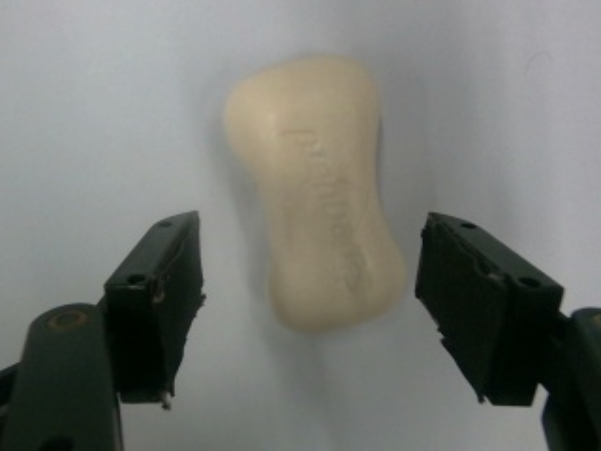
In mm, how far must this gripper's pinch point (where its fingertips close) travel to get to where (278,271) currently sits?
23

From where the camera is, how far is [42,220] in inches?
5.67

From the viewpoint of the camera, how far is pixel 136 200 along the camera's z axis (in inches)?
5.85

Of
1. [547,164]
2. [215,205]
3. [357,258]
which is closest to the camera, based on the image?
[357,258]

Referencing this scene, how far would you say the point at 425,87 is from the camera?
0.519 ft

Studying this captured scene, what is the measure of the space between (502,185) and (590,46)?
0.061 meters

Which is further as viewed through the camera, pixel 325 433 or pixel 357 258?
pixel 325 433

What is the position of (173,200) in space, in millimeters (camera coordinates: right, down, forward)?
(-48, -10, 151)

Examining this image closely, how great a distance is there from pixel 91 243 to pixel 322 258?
89mm

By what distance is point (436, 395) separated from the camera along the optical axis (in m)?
0.195

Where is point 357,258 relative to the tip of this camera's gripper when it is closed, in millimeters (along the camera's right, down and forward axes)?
(18, 4, 20)

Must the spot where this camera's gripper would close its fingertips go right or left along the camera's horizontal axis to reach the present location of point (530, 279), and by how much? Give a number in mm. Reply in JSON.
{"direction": "right", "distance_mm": 38}

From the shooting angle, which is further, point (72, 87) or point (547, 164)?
point (547, 164)

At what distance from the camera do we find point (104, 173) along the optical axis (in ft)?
0.473

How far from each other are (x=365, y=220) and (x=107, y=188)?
0.306ft

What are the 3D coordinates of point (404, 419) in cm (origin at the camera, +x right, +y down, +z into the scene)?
(4.9, 9.2, 19.6)

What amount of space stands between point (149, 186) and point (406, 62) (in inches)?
4.19

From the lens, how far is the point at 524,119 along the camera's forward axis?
6.65 inches

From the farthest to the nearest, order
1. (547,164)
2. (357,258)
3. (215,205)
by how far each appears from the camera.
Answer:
(547,164), (215,205), (357,258)

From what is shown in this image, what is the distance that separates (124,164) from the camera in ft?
0.475

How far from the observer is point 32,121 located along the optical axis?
135mm

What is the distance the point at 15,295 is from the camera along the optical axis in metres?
0.149

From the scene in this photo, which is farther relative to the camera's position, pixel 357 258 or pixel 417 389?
pixel 417 389

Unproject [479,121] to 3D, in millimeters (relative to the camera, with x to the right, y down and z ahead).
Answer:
(70, -41, 165)

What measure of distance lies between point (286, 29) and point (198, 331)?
12.1cm

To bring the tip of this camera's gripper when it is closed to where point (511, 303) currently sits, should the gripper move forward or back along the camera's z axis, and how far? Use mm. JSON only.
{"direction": "back", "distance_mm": 43}

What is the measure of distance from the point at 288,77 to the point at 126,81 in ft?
0.195
